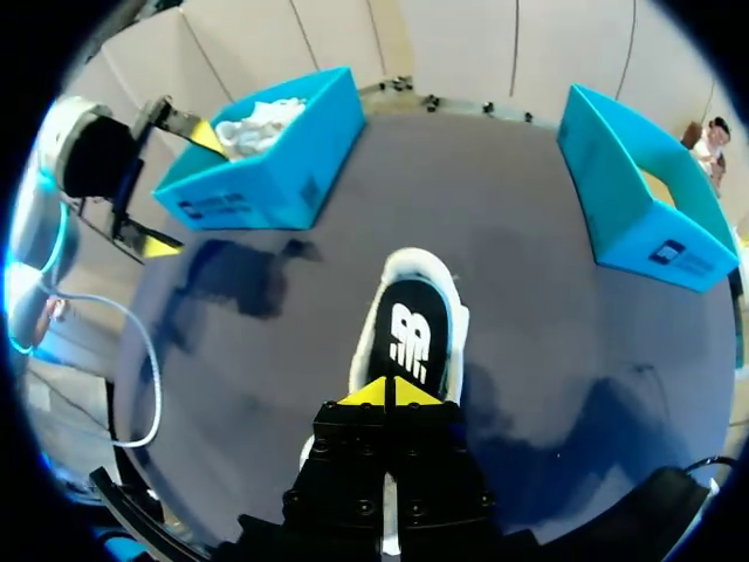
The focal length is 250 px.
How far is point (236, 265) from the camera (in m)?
0.342
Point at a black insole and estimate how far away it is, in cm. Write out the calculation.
Location: (410, 345)
Opposite edges: (374, 333), (448, 341)
Span in the image = sqrt((448 - 374)**2 + (341 - 333)**2) = 74 px
Actual span ~ 5.5 cm
Distance from the camera = focal length * actual span / span in the image = 250 * 5.5 / 74 = 18.6 cm
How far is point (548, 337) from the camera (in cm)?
23.2
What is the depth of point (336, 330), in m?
0.275
